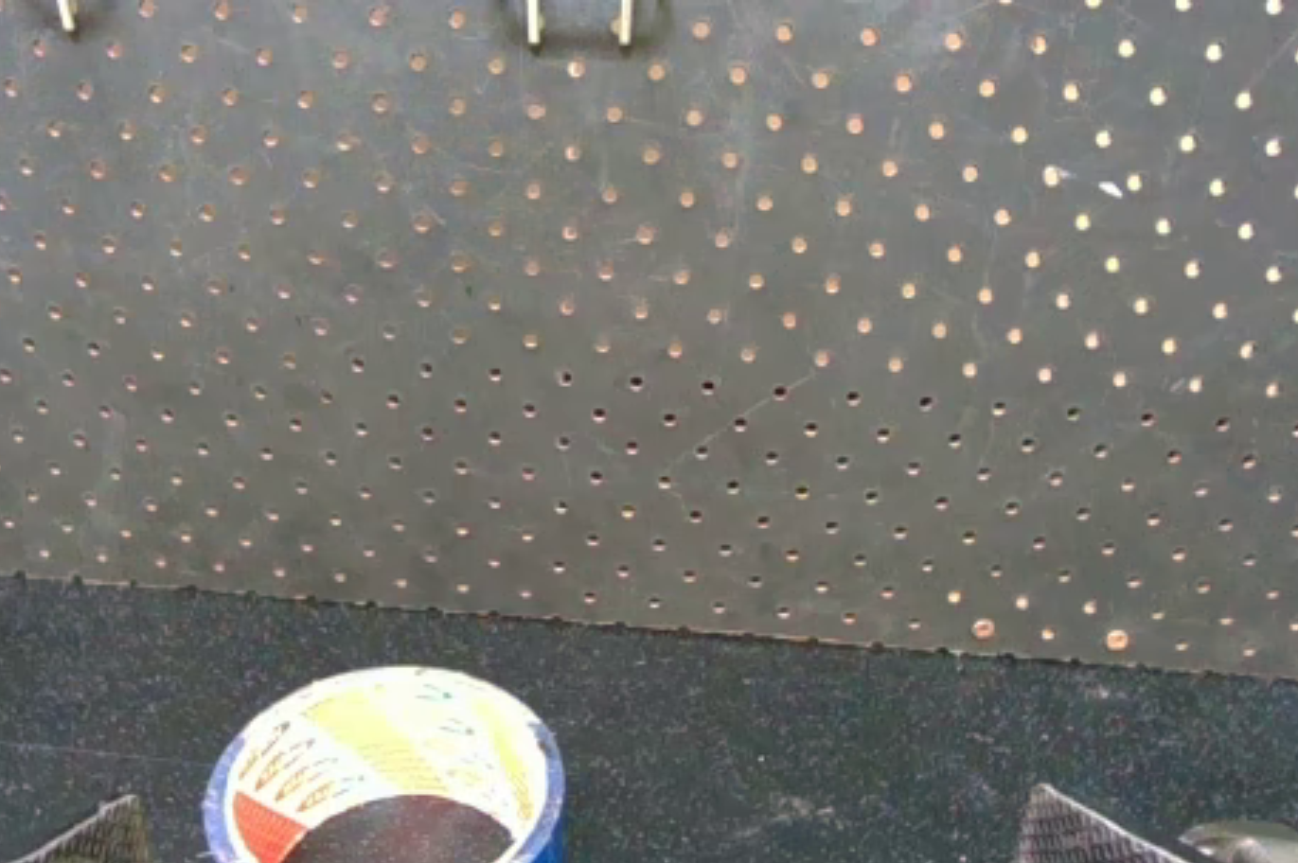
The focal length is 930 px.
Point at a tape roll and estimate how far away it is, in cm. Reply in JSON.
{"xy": [393, 739], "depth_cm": 27.8}
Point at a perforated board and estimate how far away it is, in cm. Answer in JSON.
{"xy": [910, 325], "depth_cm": 31.4}
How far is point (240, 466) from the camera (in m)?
0.37
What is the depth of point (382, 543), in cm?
37.6
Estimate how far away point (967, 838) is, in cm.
29.2
